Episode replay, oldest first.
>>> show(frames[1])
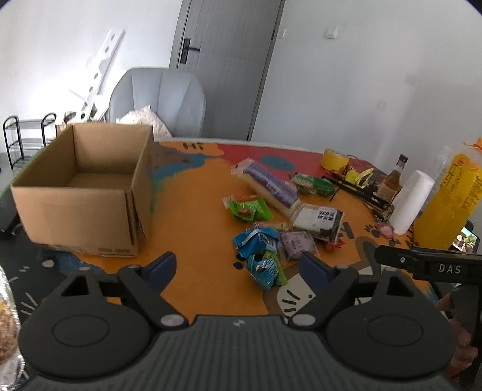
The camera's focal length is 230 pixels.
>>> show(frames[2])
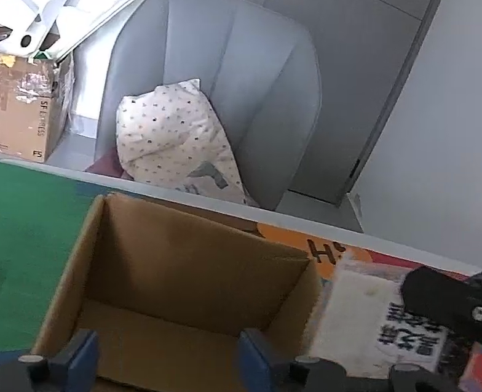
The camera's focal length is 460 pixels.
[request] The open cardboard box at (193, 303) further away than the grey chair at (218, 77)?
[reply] nope
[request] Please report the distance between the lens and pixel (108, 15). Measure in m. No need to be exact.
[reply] 1.61 meters
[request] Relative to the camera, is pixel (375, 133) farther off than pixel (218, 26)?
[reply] yep
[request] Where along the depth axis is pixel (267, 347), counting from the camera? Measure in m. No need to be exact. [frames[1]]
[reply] 0.05 meters
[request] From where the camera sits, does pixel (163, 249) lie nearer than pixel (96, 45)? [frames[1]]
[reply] yep
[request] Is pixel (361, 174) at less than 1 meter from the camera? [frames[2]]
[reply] nope
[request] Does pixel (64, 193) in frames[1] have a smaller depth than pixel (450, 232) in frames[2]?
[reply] yep
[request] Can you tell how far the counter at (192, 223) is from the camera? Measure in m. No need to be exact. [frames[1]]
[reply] 0.32 meters
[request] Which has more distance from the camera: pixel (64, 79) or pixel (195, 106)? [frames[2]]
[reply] pixel (64, 79)
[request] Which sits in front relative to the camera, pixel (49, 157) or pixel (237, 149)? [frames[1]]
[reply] pixel (49, 157)
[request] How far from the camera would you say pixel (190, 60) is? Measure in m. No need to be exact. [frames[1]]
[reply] 1.60 meters
